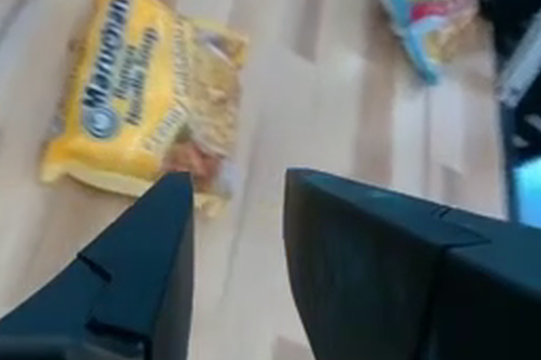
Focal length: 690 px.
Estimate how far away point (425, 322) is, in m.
0.061
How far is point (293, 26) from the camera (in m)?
0.582
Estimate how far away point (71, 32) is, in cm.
45.2
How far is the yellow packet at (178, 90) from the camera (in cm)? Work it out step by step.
Actual size ~ 10.7 cm
Endpoints: (75, 71), (238, 102)
Size in the image = sqrt((238 - 75)**2 + (102 - 71)**2) = 166 px
Depth = focal length * actual size / size in the image = 690 * 10.7 / 166 = 44.5 cm
